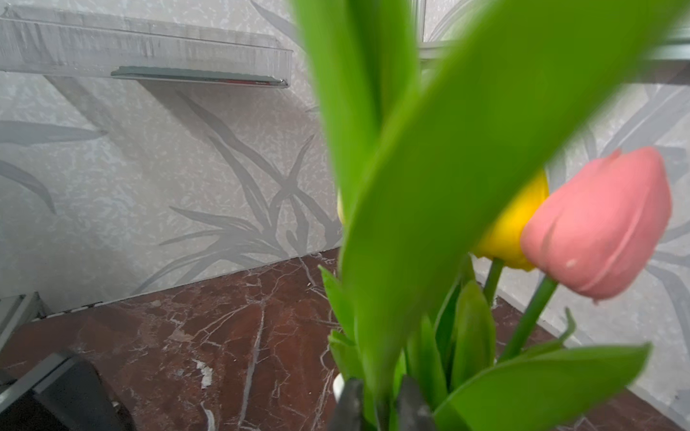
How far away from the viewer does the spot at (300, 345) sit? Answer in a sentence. The spot at (300, 345) sits about 48.0cm away.
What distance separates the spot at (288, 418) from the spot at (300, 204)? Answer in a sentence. I'd say 43.9cm.
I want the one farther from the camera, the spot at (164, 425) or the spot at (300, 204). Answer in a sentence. The spot at (300, 204) sits farther back.
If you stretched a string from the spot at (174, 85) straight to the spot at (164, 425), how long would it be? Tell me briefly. Best guess: 47.8cm.
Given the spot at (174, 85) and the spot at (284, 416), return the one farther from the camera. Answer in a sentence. The more distant is the spot at (174, 85).
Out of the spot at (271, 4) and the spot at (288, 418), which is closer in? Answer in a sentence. The spot at (288, 418) is the nearer one.
